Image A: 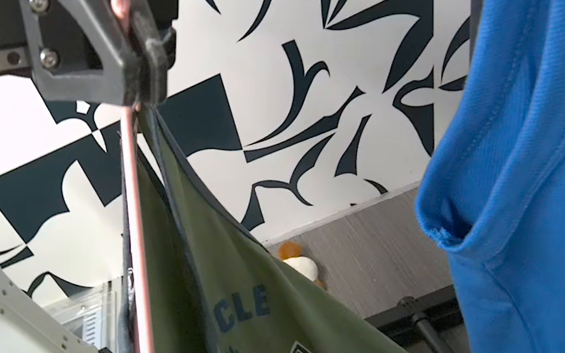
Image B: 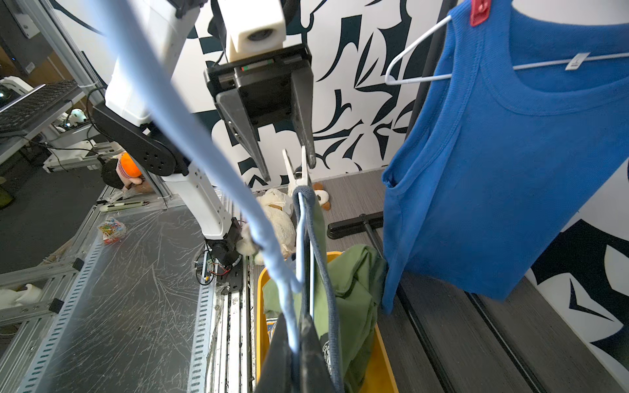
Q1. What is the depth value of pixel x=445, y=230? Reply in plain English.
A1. Around 39.3 cm.

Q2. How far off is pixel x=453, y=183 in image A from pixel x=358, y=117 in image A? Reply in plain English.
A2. Close to 52.8 cm.

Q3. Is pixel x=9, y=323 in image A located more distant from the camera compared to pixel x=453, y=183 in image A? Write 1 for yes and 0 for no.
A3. 1

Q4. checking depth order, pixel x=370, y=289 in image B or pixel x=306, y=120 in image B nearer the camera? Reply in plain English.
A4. Should be pixel x=306, y=120 in image B.

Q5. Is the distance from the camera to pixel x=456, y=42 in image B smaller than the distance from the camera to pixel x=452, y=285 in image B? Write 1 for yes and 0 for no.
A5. 1

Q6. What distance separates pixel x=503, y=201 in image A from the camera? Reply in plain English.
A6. Roughly 22.5 cm.

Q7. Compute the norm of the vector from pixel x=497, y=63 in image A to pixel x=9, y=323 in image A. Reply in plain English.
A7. 41.4 cm

